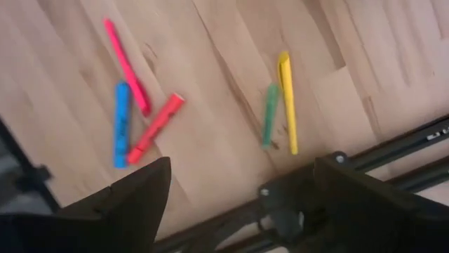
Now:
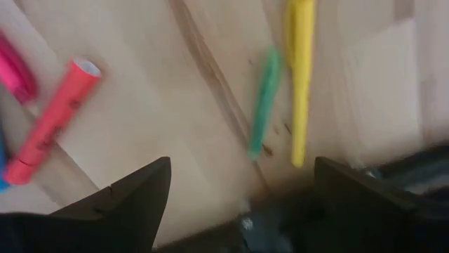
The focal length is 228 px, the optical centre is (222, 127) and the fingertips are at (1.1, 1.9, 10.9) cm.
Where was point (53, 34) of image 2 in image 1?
[164, 81]
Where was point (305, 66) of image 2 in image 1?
[290, 91]
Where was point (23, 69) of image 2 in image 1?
[147, 99]
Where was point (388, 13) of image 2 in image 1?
[331, 64]
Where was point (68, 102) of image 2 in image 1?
[168, 114]
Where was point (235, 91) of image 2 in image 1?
[253, 108]
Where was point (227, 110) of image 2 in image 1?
[249, 120]
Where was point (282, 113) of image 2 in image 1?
[281, 122]
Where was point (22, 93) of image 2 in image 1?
[145, 110]
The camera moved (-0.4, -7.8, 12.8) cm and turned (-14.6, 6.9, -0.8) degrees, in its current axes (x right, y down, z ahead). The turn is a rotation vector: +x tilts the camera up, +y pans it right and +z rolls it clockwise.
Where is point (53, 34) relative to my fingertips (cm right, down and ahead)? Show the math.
In image 1: (164, 81)
Lens distortion: small
With the camera's turn undone = (164, 81) rotated by (14.6, -6.9, 0.8) degrees = (128, 11)
Shift in x = 128 - 53 = 75 px
Pixels from centre = 128 - 222 = -94 px
Depth = (focal length * move right - pixels from centre * move ahead) / shift = (228 * (-0.4) - (-94) * 12.8) / 75 = (-91.2 - (-1203.2)) / 75 = 1112 / 75 = 14.8 cm
Right of the camera ~ -11.1 cm
Down from the camera ~ -6.2 cm
From the fingertips = (right, down, depth) - fingertips = (-11.1, -6.2, 14.8) - (1.1, 1.9, 10.9) = (-12.2, -8.1, 3.9) cm
Between the fingers? no
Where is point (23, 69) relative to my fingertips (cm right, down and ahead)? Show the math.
In image 1: (147, 99)
Lens distortion: small
With the camera's turn undone = (147, 99) rotated by (14.6, -6.9, 0.8) degrees = (109, 32)
Shift in x = 109 - 23 = 86 px
Pixels from centre = 109 - 222 = -113 px
Depth = (focal length * move right - pixels from centre * move ahead) / shift = (228 * (-0.4) - (-113) * 12.8) / 86 = (-91.2 - (-1446.4)) / 86 = 1355.2 / 86 = 15.8 cm
Right of the camera ~ -14.0 cm
Down from the camera ~ -4.1 cm
From the fingertips = (right, down, depth) - fingertips = (-14.0, -4.1, 15.8) - (1.1, 1.9, 10.9) = (-15.1, -6.0, 4.9) cm
Between the fingers? no
